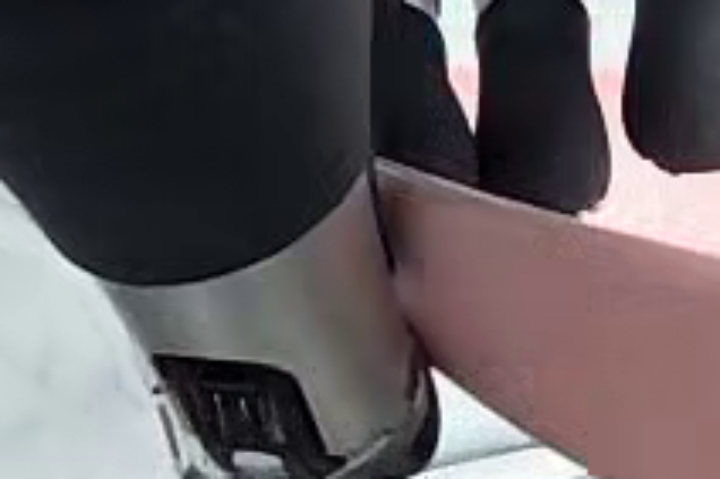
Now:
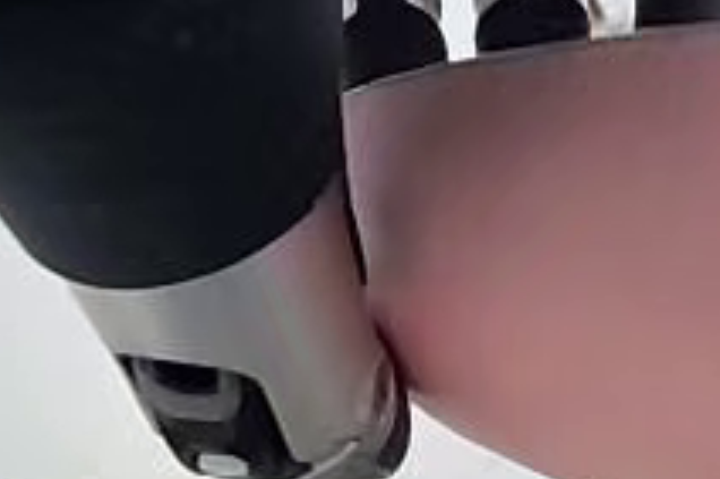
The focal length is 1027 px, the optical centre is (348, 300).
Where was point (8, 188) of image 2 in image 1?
on the gripper
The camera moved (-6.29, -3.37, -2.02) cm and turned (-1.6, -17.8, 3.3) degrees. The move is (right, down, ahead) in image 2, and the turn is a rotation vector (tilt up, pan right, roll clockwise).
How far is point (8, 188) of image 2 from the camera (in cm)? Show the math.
Match in image 1: it moves with the camera, so can't triangulate
Estimated depth ≈ 6.9 cm
